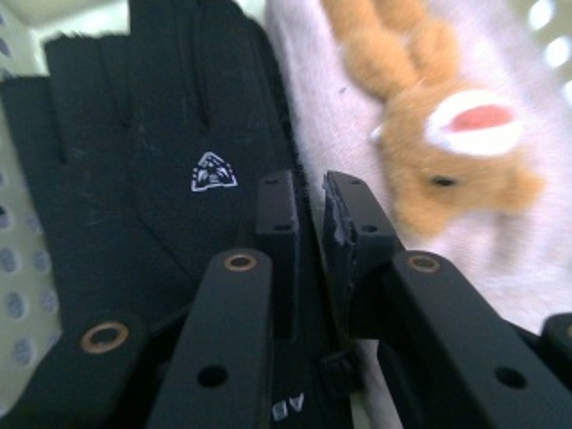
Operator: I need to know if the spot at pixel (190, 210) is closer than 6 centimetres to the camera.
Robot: No
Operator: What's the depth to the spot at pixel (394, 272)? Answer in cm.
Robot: Roughly 7.6 centimetres
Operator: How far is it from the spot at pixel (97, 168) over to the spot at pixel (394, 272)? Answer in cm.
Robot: Roughly 10.4 centimetres
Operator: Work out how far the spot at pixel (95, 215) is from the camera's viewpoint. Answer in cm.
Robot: Roughly 12.8 centimetres
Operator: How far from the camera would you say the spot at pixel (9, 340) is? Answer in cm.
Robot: Roughly 11.6 centimetres
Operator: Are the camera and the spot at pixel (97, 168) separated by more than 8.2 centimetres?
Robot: Yes
